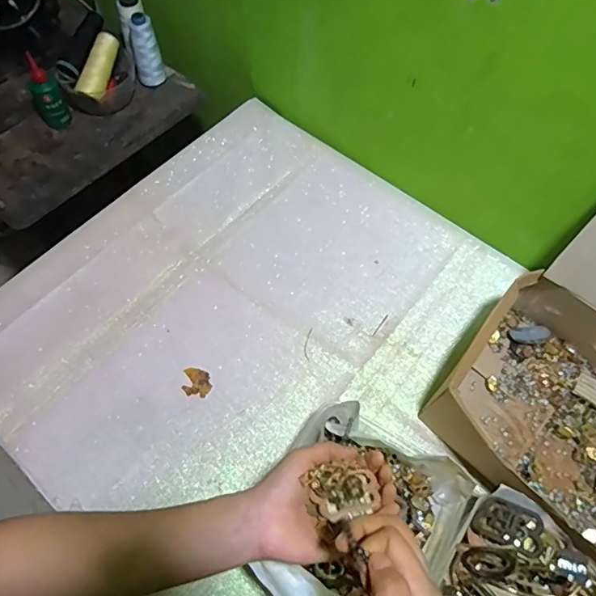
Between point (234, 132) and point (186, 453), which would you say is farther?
point (234, 132)

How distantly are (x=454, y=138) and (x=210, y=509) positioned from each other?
50.2cm

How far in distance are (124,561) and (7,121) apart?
0.70m

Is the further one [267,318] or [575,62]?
[267,318]

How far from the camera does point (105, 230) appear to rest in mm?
650

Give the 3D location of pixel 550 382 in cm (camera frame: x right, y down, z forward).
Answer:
(29.4, 9.8, 57.2)

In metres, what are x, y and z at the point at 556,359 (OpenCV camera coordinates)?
(0.309, 0.073, 0.586)

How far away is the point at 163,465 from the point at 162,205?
0.36 meters

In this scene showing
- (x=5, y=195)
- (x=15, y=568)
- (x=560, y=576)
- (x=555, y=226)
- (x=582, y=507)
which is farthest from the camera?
(x=5, y=195)

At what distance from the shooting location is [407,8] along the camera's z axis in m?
0.52

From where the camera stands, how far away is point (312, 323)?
0.61 meters

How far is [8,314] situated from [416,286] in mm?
528

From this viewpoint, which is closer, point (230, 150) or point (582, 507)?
point (582, 507)

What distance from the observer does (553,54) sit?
0.45 metres

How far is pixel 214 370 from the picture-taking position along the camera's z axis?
0.58 meters

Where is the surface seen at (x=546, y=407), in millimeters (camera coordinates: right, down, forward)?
(282, 125, 558)

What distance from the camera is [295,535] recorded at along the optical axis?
368 millimetres

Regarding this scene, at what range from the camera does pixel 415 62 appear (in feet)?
1.82

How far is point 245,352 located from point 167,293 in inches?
5.27

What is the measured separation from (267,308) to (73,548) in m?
0.36

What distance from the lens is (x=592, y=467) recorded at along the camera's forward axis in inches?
21.06

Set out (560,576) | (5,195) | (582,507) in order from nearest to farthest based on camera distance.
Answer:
(560,576) < (582,507) < (5,195)

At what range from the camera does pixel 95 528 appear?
0.34 m
